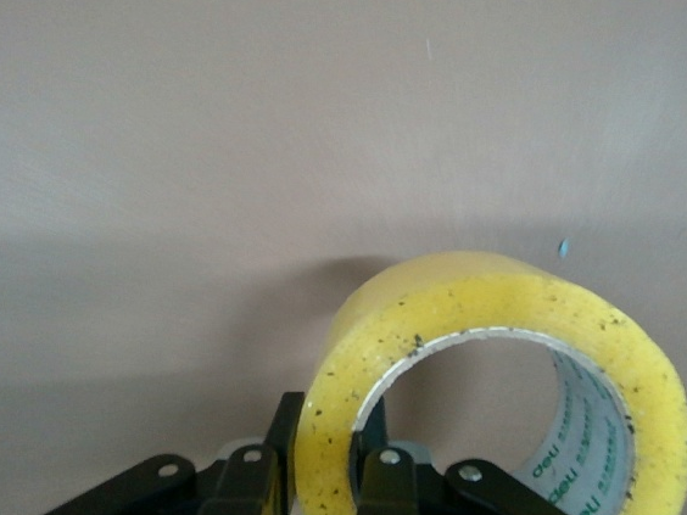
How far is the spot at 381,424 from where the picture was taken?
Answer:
139 mm
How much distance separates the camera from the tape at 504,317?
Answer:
118 mm
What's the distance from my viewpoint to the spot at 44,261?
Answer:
201 mm
